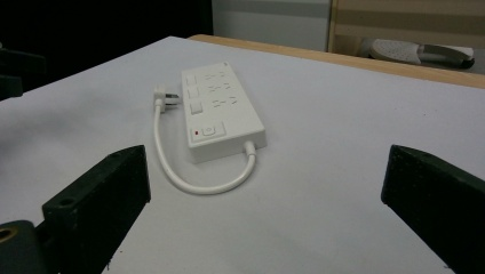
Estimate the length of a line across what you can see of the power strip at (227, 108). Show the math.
Real size ≈ 8.3 cm
Endpoints: (186, 117), (251, 104)
Size in the image = sqrt((251 - 186)^2 + (117 - 104)^2) = 66 px
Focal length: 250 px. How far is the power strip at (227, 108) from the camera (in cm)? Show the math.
Depth = focal length * real size / size in the image = 250 * 8.3 / 66 = 31.4 cm
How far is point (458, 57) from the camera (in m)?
1.62
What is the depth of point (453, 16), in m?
1.12
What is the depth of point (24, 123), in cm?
38.9
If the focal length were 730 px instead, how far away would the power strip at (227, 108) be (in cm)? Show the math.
Depth = focal length * real size / size in the image = 730 * 8.3 / 66 = 91.8 cm
